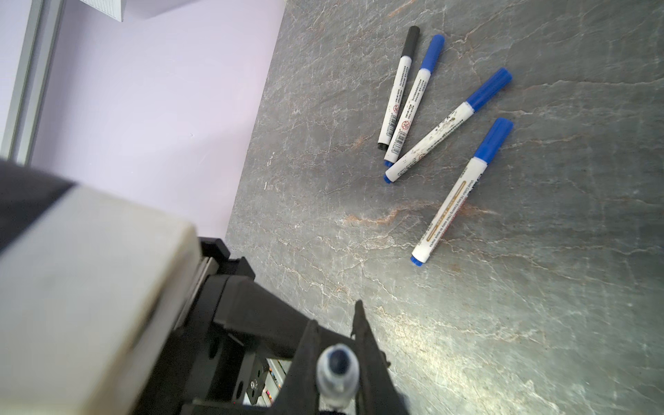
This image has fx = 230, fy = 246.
For the gripper to line up with the blue pen cap @ column 436, row 44, what vertical move in the tool frame is needed?

Up: 11.4 cm.

From the wrist cam's point of view, where is the black cap @ column 413, row 32 relative to the gripper's aim, horizontally and vertically?

Right: 9.4 cm; up: 12.9 cm.

please estimate depth for the black cap @ column 413, row 32

27.1 cm.

In which direction and by how much should the end effector translate sideways to align with the blue pen cap @ column 436, row 44?

Right: 10.9 cm.

How far ahead of the fingertips, in the direction they point, is the blue pen cap @ column 436, row 44?

22.5 cm.

